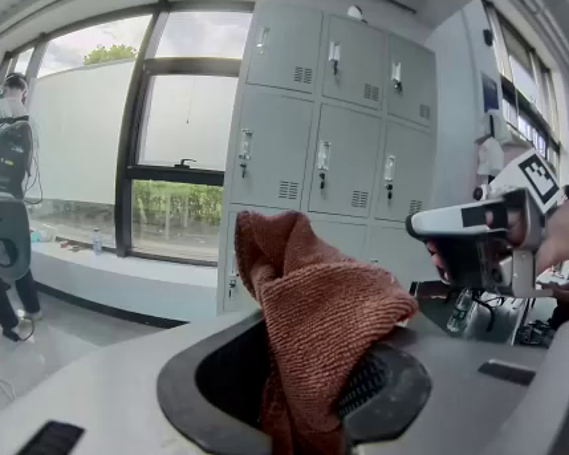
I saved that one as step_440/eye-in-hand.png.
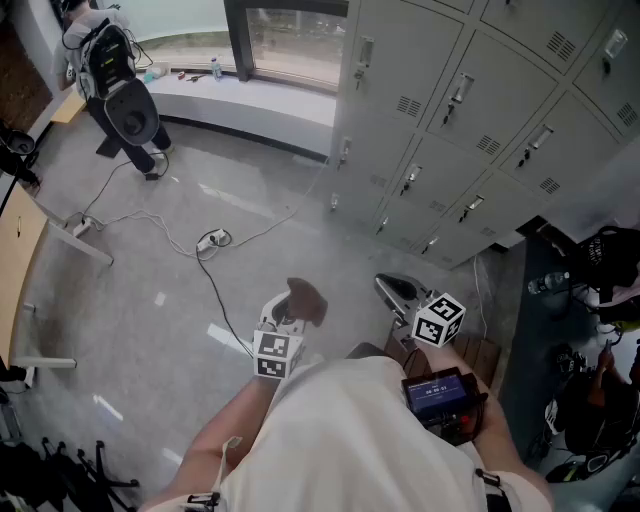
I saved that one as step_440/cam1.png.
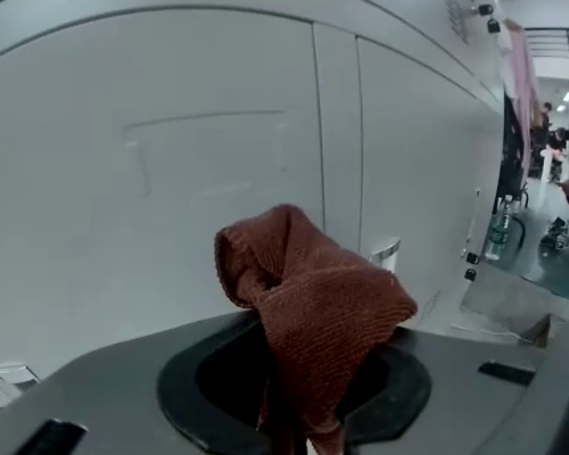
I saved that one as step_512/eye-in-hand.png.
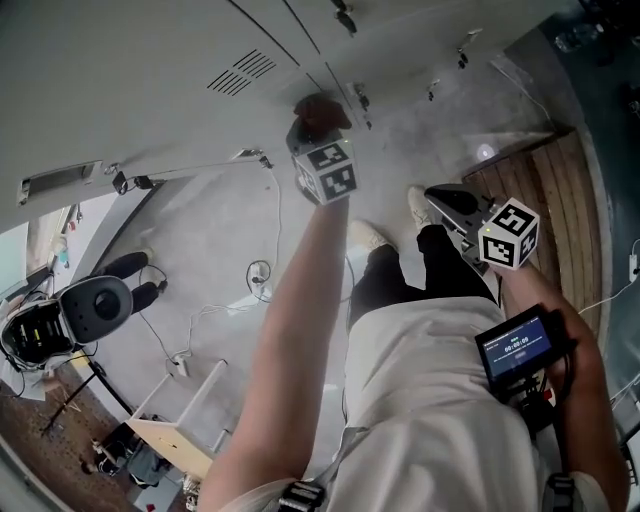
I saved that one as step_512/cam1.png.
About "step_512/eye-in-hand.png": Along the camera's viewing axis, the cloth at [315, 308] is 7.7 cm out.
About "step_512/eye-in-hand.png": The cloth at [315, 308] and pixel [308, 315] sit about 0.4 cm from each other.
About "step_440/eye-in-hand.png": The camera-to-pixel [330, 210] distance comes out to 73.2 cm.
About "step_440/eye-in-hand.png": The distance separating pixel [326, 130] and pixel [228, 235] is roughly 52.0 cm.
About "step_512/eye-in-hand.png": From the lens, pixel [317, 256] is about 9.5 cm away.
